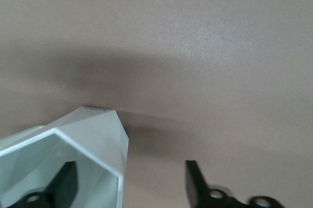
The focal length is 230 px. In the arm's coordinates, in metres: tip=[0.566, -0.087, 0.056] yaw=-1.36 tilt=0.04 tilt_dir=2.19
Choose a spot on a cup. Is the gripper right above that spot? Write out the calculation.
Cup: at (93, 134)
Going straight down, the gripper lands at: (131, 169)
Error right in the image ≈ -0.021 m
Error up in the image ≈ 0.031 m
Image right, in the arm's axes = (cos(yaw), sin(yaw)) = (cos(-1.36), sin(-1.36)) = (0.209, -0.978)
Image up, in the arm's axes = (-sin(yaw), cos(yaw)) = (0.978, 0.209)
Move = error right × image right + error up × image up = -0.021 × (0.209, -0.978) + 0.031 × (0.978, 0.209) = (0.026, 0.027) m
Target = tip + move = (0.566, -0.087) + (0.026, 0.027) = (0.592, -0.060) m
Length of the move = √(0.026² + 0.027²) = 0.037 m
Lined up (within 0.02 m)? 0.037 ≥ 0.02, so no
